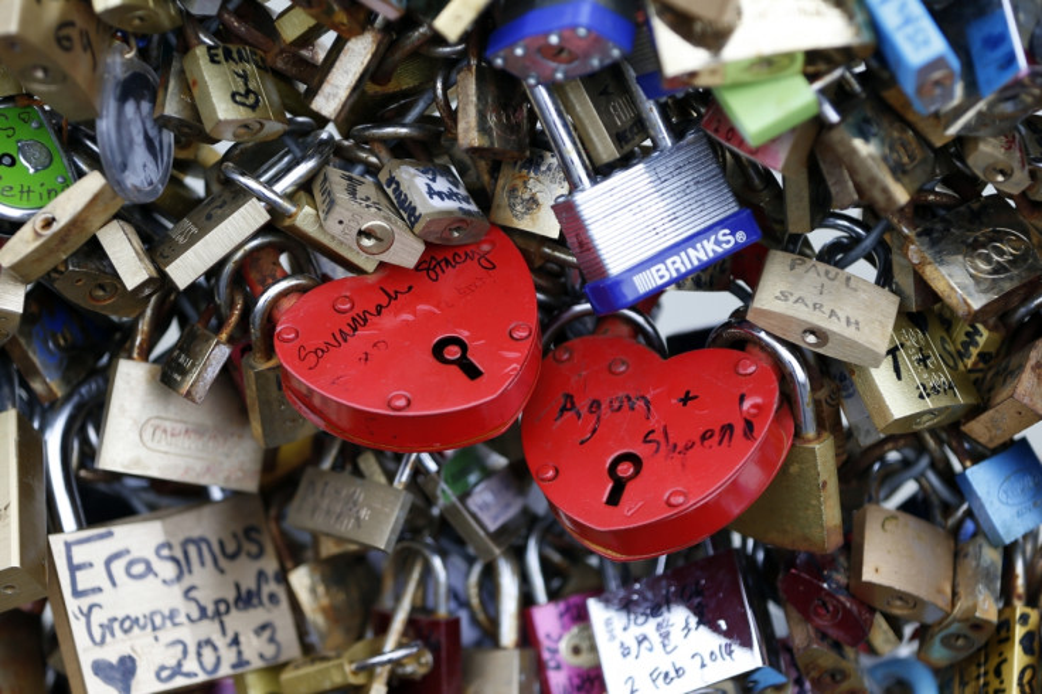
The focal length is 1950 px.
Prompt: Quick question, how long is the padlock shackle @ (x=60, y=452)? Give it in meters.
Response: 0.043 meters.

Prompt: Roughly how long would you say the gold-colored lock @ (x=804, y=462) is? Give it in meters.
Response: 0.058 meters.

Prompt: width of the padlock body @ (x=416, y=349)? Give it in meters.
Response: 0.063 meters.

